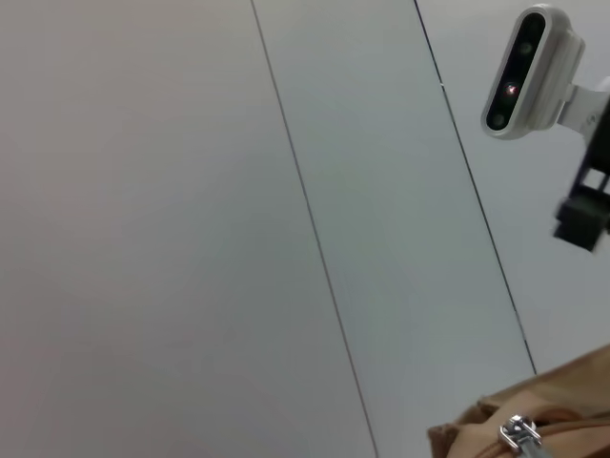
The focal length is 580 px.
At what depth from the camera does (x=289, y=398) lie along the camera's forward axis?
50.6 cm

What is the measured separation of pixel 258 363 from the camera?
500mm

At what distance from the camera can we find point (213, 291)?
501 millimetres

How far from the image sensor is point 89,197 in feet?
1.521

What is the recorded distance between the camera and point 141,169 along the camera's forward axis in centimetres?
49.8

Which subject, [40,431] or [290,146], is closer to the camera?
[40,431]

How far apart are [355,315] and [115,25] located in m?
0.347

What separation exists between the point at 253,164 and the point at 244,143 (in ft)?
0.071

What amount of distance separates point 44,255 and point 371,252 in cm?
31.0

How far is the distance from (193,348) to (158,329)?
33 mm

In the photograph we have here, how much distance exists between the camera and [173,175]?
51.4 cm

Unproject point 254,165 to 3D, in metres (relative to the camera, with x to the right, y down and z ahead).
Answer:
(-0.042, -0.063, 0.555)

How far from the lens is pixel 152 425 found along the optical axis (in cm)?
44.1

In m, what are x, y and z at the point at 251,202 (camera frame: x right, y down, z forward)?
(-0.045, -0.027, 0.544)

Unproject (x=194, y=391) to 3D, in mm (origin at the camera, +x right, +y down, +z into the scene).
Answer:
(-82, 127, 464)

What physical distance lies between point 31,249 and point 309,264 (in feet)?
0.801

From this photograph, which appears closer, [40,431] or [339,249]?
[40,431]

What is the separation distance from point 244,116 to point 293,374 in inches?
9.71

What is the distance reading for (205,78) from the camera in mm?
552

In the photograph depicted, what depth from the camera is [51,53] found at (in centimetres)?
48.0
